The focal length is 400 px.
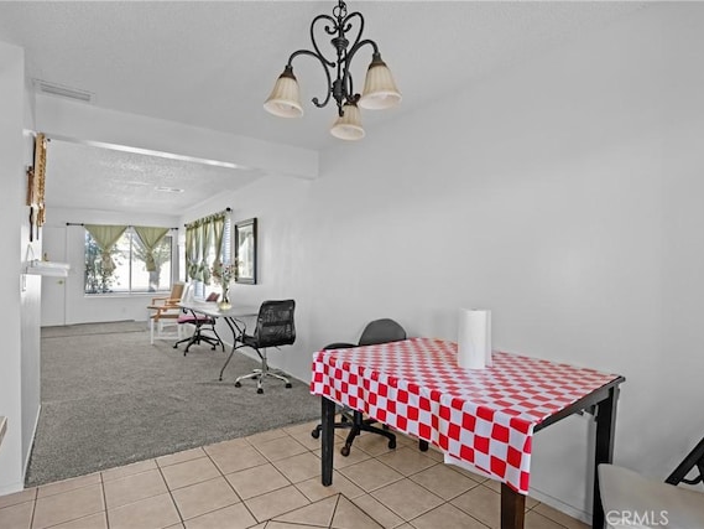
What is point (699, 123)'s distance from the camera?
68.5 inches

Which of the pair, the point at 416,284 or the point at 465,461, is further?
the point at 416,284

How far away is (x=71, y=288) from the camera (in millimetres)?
8147

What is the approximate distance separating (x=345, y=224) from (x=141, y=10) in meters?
2.29

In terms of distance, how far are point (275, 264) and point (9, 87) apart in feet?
10.4

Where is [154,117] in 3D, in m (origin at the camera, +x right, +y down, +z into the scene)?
(-1.60, -1.19, 3.23)

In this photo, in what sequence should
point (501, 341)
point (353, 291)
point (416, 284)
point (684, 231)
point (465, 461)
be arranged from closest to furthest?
point (465, 461), point (684, 231), point (501, 341), point (416, 284), point (353, 291)

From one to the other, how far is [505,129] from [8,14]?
8.76ft

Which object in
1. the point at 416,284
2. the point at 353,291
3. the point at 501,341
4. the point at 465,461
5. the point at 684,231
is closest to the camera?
the point at 465,461

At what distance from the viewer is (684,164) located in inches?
70.0

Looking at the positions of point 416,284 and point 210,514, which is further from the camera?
point 416,284

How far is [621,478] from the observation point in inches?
61.3

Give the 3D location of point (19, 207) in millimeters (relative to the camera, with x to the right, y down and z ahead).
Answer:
(-1810, -309, 2153)

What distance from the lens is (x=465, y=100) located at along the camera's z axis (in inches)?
106

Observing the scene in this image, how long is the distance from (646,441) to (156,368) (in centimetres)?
487

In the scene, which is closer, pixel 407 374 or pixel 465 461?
pixel 465 461

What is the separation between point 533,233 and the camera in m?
2.31

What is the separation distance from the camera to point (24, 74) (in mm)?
2177

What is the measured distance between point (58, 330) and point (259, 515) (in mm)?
7478

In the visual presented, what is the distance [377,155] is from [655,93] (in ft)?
6.42

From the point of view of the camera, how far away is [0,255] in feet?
6.96

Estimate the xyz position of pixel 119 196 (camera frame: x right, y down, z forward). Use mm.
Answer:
(-3899, -1138, 6675)

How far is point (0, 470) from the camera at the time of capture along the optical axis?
216 centimetres
